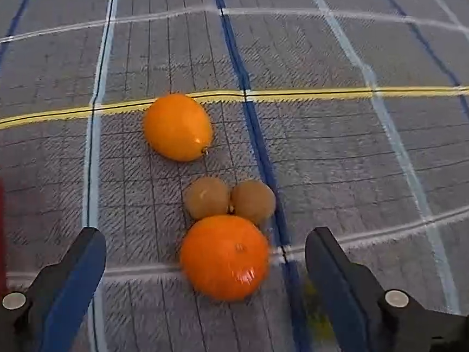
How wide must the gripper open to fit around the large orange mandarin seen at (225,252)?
0.039 m
